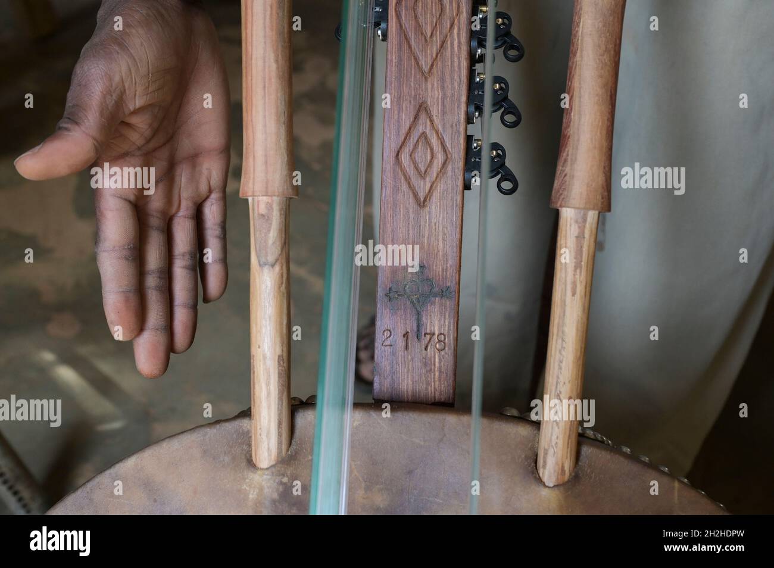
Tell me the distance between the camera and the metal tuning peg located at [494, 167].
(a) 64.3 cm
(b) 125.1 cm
(a)
